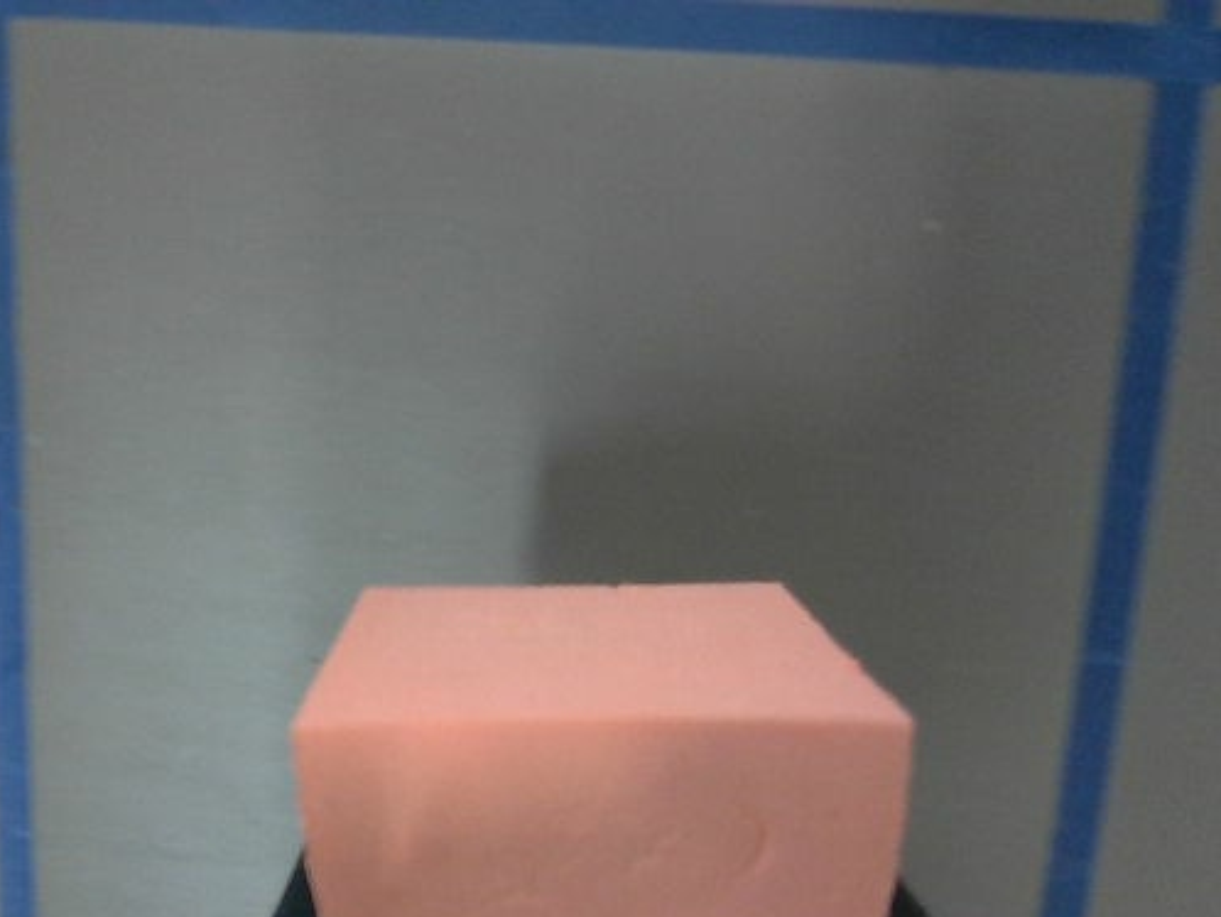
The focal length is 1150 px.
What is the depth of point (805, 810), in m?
0.118
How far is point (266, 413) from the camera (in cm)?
25.0
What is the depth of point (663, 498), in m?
0.244
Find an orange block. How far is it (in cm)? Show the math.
Location: (604, 815)
Edges: (312, 880), (893, 880)
Apparent size = 893 - 312 = 581 px
Physical size ≈ 6.1 cm
Distance from the camera = focal length * physical size / apparent size = 1150 * 6.1 / 581 = 12.1 cm
